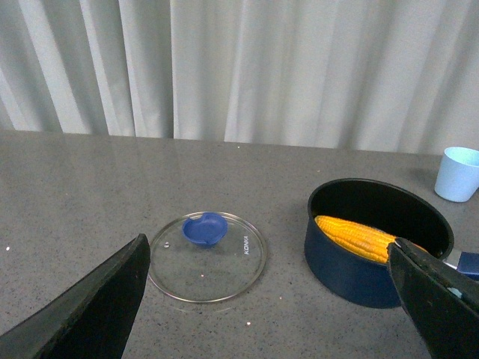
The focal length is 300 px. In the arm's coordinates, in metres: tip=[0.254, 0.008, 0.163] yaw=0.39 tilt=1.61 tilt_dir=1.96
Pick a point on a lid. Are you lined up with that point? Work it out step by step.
Lid: pixel (193, 272)
Going straight down, the gripper lands: below the image
Gap right in the image ≈ -0.062 m
Gap up in the image ≈ 0.212 m
Image right, in the arm's axes = (cos(yaw), sin(yaw)) = (cos(0.39), sin(0.39)) = (0.925, 0.380)
Image up, in the arm's axes = (-sin(yaw), cos(yaw)) = (-0.380, 0.925)
Move = gap right × image right + gap up × image up = -0.062 × (0.925, 0.380) + 0.212 × (-0.380, 0.925) = (-0.138, 0.173) m
Goal = tip + move = (0.254, 0.008) + (-0.138, 0.173) = (0.116, 0.181) m
Distance to move = √((-0.138)² + 0.173²) = 0.221 m
Lined up (within 0.02 m)? 0.221 ≥ 0.02, so no
